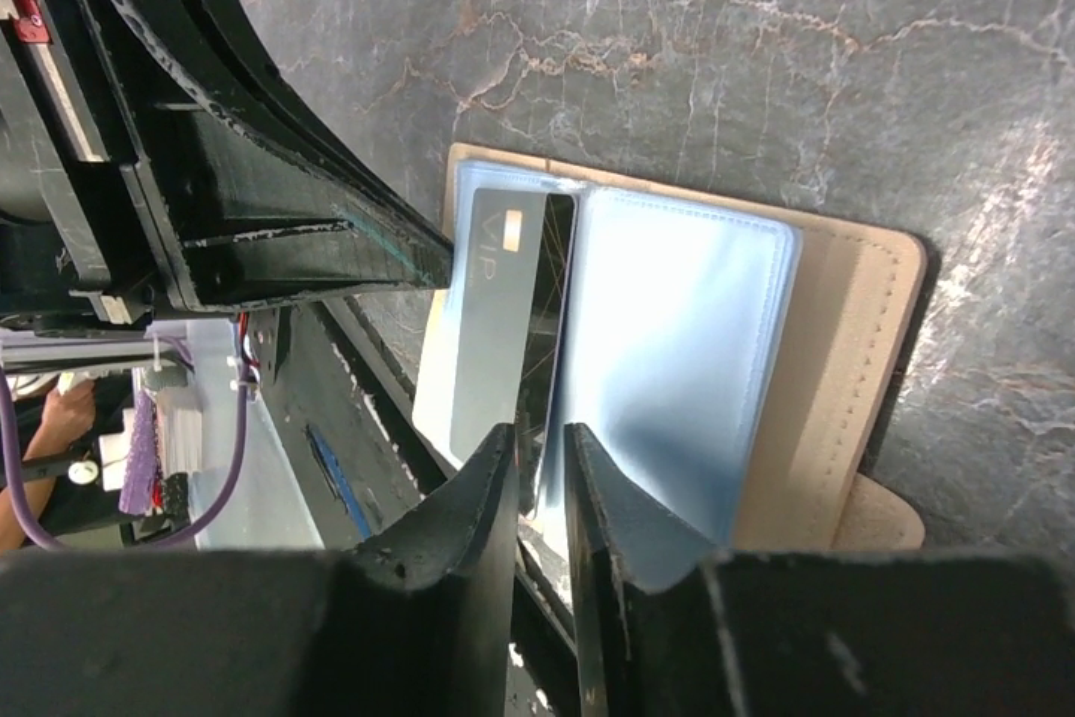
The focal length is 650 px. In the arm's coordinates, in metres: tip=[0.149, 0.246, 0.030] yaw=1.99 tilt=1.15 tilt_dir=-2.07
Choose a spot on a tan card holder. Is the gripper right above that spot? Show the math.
Tan card holder: pixel (859, 275)
Where the gripper would land: (615, 424)
Offset right in the image ~ 0.062 m
Offset up in the image ~ 0.035 m
Image right, in the arm's axes = (cos(yaw), sin(yaw)) = (cos(1.99), sin(1.99)) = (-0.407, 0.913)
Image up, in the arm's axes = (-sin(yaw), cos(yaw)) = (-0.913, -0.407)
Move = offset right * image right + offset up * image up = 0.062 * (-0.407, 0.913) + 0.035 * (-0.913, -0.407) = (-0.057, 0.042) m
New position = tip + move = (0.149, 0.246) + (-0.057, 0.042) = (0.092, 0.288) m
Length of the move = sqrt((-0.057)**2 + 0.042**2) = 0.071 m
Lined up (within 0.02 m)? 0.071 >= 0.02, so no
